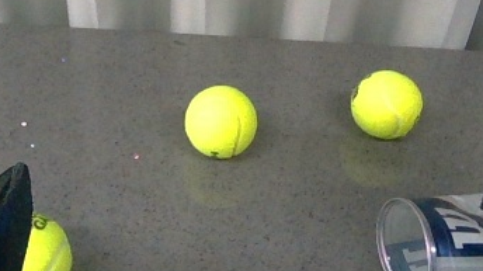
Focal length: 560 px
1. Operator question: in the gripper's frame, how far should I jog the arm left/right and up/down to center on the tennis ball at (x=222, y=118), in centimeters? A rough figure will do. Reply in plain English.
The in-plane displacement from the gripper axis to the tennis ball at (x=222, y=118) amounts to 1 centimeter right and 22 centimeters down.
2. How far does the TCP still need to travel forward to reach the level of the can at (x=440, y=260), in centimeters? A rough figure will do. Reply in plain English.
The fingertips would draw even with the can at (x=440, y=260) after a forward move of 17 centimeters.
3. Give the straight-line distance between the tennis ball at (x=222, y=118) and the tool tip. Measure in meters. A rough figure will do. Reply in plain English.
The separation between the fingertips and the tennis ball at (x=222, y=118) measures 0.40 meters.
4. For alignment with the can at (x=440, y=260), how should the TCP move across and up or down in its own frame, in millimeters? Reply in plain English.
The in-plane displacement from the gripper axis to the can at (x=440, y=260) amounts to 143 millimeters right and 215 millimeters down.
